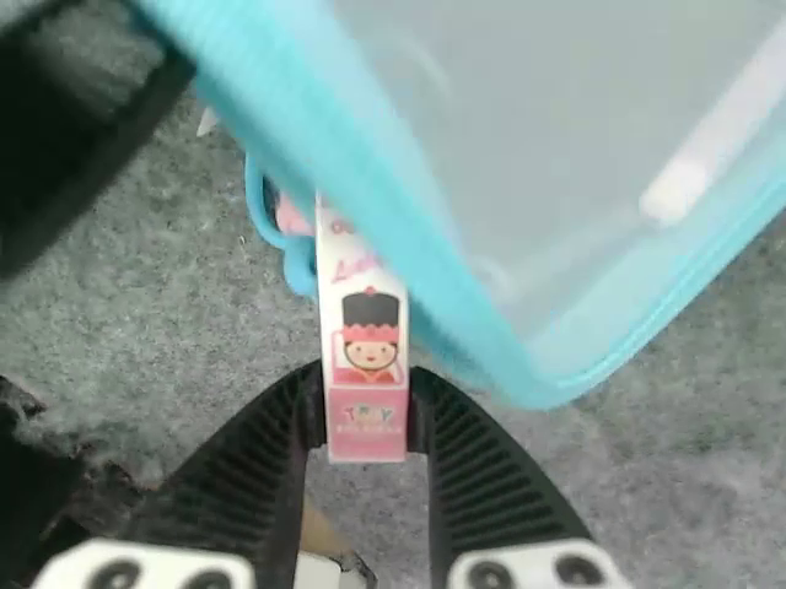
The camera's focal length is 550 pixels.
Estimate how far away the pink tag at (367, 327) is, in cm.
10.5
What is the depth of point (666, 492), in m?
0.243
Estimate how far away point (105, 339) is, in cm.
21.2
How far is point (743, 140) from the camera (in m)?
0.176
